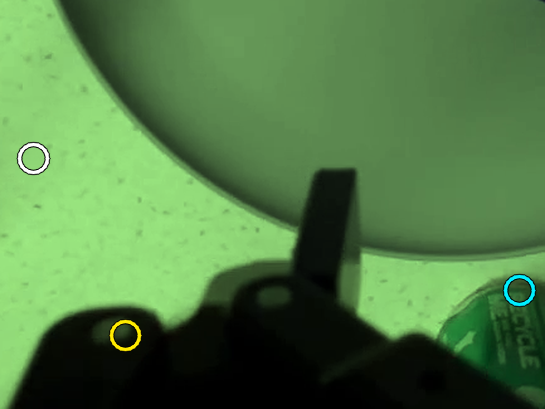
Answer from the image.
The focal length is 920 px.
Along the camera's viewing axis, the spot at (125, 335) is 11 centimetres out.
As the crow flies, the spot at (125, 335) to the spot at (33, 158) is 25 centimetres.
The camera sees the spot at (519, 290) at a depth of 35 centimetres.
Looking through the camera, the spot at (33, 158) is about 35 centimetres away.
